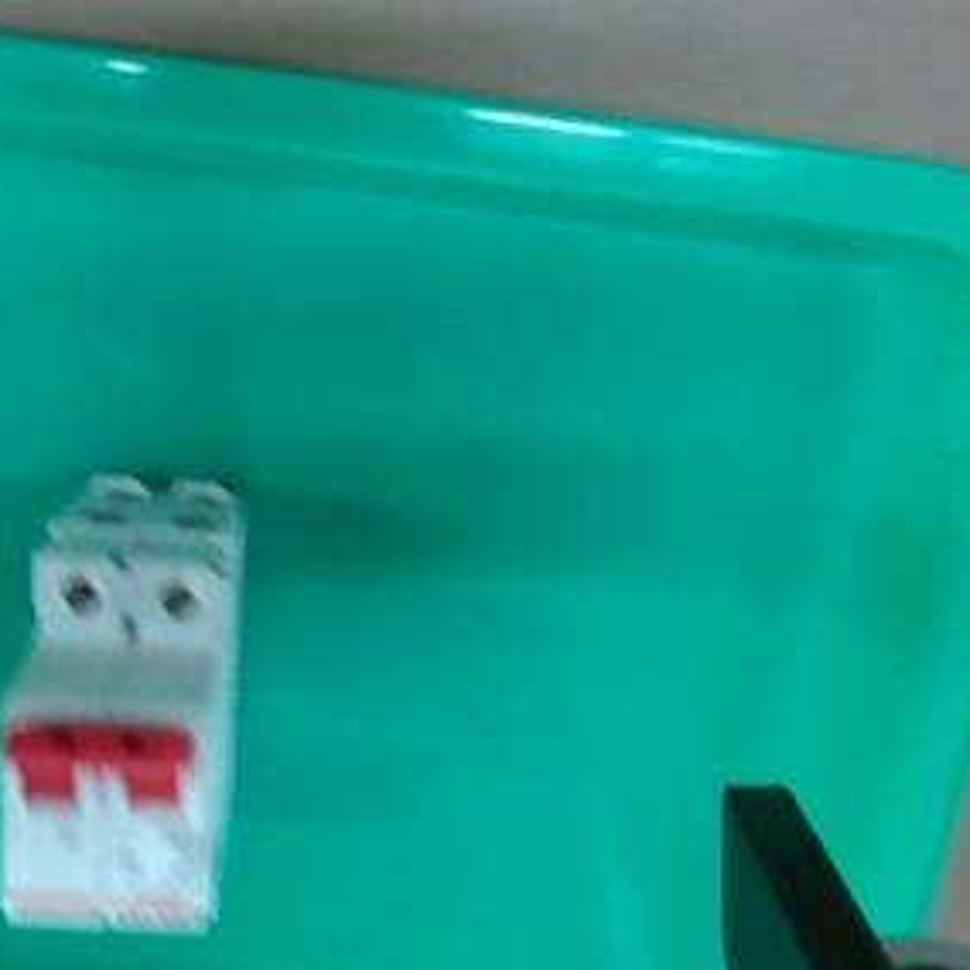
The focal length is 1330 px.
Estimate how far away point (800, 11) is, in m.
0.260
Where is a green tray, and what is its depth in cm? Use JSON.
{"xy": [636, 438], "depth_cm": 28.1}
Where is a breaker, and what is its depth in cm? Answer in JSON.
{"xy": [114, 763], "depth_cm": 22.0}
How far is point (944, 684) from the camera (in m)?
0.273
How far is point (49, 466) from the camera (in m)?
0.278
